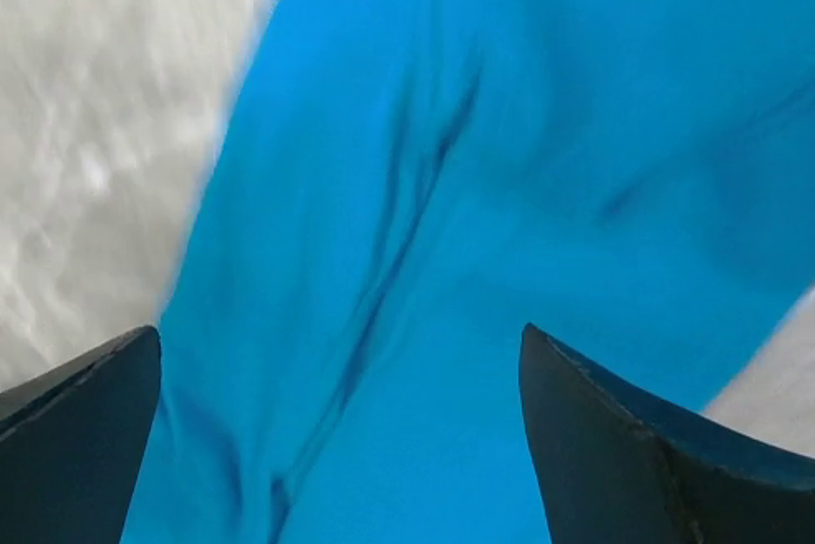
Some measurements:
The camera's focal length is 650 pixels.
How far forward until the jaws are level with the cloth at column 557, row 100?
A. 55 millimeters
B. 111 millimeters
B
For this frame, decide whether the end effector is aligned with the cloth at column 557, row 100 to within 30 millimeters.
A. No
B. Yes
A
